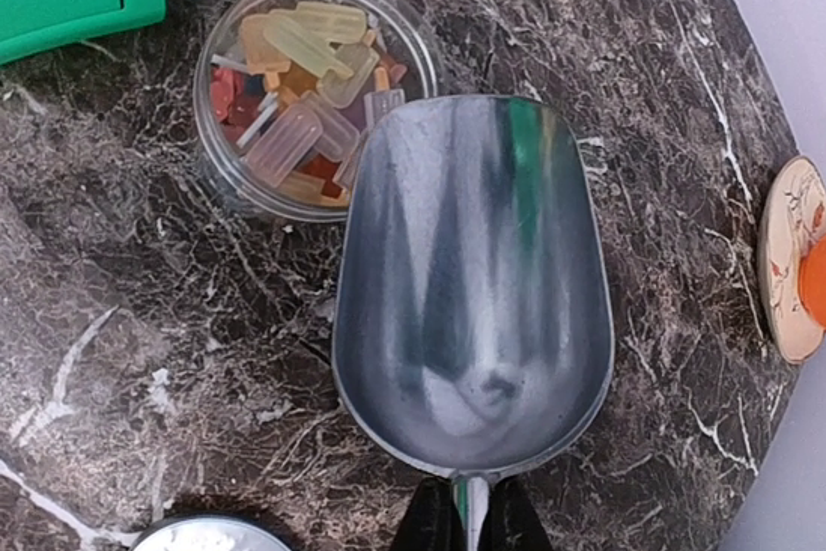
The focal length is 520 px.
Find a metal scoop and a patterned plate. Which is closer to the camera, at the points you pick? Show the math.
Metal scoop: pixel (473, 360), depth ≈ 9.2 cm
Patterned plate: pixel (798, 217), depth ≈ 45.0 cm
Compare the depths: 9.2 < 45.0
Closer: metal scoop
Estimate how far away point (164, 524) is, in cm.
15.6
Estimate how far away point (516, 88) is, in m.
0.267
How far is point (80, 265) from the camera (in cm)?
15.5
